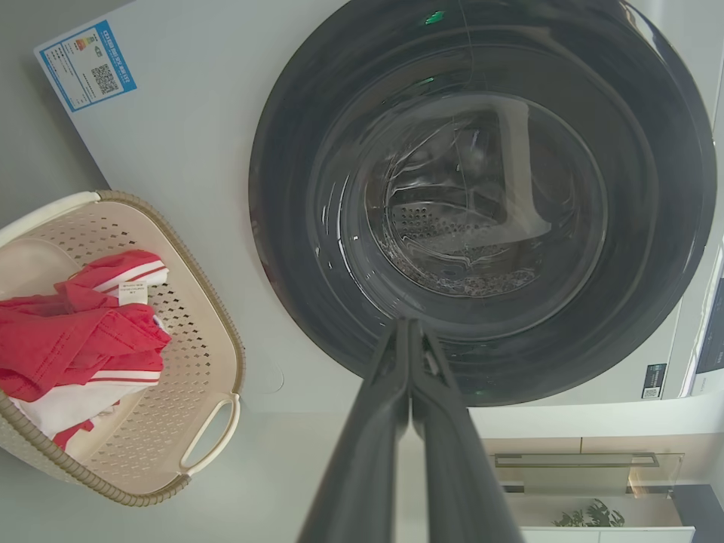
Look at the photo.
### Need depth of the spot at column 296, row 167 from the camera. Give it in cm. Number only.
37.2

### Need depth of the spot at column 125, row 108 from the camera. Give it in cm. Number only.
39.2

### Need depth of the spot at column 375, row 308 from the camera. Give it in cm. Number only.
47.1

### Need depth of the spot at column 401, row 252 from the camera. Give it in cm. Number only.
46.4

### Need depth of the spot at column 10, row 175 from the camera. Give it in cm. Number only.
41.6

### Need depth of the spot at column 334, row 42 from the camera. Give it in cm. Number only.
31.6

